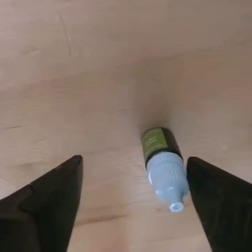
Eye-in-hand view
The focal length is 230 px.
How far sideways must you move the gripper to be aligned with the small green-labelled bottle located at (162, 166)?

0.010 m right

